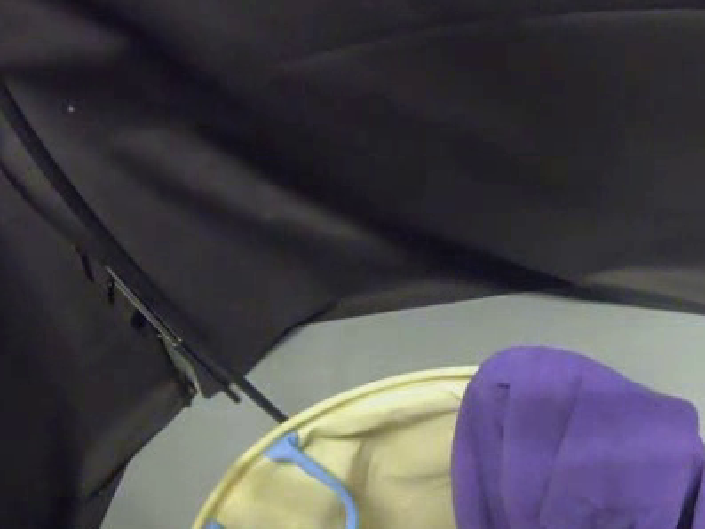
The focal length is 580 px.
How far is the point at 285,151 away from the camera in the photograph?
0.821 m

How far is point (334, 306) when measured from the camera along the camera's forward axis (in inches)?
41.69

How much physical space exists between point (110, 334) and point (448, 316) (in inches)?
26.75

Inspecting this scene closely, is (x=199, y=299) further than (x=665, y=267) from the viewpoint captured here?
Yes

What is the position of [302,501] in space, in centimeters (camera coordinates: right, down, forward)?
(-4.6, 18.6, 37.6)

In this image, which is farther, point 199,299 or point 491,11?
point 199,299

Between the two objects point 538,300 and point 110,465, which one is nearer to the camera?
point 538,300

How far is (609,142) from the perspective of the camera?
2.117ft

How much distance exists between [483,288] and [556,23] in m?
0.531

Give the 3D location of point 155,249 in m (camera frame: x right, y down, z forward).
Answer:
(-0.348, -0.041, 0.944)

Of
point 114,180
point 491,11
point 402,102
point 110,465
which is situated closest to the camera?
point 491,11

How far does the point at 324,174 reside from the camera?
83.5cm

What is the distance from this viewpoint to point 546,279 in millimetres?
892

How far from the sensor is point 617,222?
73.5 centimetres

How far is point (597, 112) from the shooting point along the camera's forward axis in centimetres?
61.9

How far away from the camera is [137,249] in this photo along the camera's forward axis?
933 mm

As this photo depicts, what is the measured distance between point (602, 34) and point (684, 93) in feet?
0.421

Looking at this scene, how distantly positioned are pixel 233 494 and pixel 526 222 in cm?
60.0

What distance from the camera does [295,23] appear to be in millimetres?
658

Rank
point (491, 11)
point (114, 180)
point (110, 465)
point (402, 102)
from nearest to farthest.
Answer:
point (491, 11) → point (402, 102) → point (114, 180) → point (110, 465)

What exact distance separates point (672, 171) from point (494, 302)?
0.420 meters

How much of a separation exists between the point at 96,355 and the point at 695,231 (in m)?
1.132

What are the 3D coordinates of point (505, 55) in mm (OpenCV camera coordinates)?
(153, -280, 606)
